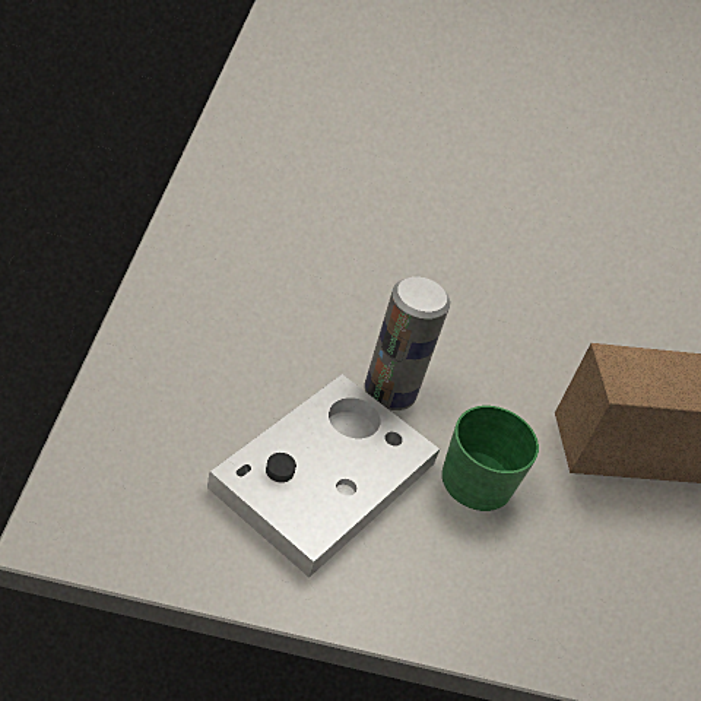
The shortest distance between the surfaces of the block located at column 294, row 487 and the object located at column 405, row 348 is 10 mm.
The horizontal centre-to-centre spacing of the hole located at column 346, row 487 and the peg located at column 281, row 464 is 59 mm.
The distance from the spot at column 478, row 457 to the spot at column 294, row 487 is 192 mm.
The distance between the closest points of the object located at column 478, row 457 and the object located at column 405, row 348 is 60 mm.
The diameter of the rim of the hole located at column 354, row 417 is 49 mm.
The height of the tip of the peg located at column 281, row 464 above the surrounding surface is 9 mm.
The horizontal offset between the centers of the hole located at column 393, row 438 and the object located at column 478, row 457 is 86 mm.
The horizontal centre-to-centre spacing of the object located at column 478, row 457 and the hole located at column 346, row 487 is 135 mm.
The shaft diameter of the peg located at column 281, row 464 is 25 mm.
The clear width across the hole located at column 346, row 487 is 18 mm.
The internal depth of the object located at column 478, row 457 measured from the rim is 60 mm.
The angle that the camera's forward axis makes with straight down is 45 deg.
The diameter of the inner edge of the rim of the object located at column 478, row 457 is 72 mm.
